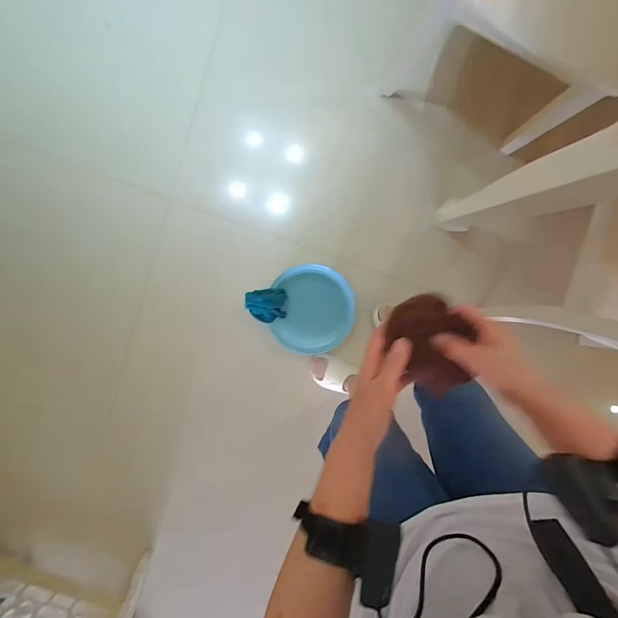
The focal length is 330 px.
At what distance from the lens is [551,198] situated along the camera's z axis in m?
0.825

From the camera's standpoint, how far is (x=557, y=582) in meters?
0.333

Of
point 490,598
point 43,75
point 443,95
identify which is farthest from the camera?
point 43,75

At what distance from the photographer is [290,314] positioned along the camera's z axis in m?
1.075

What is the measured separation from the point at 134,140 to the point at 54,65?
334 mm

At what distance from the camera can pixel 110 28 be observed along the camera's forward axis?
122.6 cm

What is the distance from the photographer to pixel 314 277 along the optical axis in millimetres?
1056

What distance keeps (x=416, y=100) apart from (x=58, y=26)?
51.55 inches

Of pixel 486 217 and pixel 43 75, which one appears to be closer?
pixel 486 217

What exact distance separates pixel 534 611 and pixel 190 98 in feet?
5.850

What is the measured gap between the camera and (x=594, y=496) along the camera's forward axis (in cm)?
27.9

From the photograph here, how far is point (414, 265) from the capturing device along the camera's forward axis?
1047 millimetres

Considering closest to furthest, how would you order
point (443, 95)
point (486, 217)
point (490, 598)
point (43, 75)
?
1. point (490, 598)
2. point (486, 217)
3. point (443, 95)
4. point (43, 75)

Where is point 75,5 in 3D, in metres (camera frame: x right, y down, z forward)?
(-0.834, -1.083, 1.186)

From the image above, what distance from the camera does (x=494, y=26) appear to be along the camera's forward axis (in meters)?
0.699

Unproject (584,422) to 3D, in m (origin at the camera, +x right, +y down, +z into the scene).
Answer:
(0.257, 0.106, 0.309)

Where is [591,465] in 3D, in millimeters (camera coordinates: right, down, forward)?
(245, 136, 288)

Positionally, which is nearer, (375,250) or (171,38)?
(375,250)

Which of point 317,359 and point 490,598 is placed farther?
point 317,359

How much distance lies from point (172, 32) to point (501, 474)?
1764 mm

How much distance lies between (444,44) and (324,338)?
0.984m

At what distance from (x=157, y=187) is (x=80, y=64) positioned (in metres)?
0.483

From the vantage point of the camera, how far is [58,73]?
4.113 ft
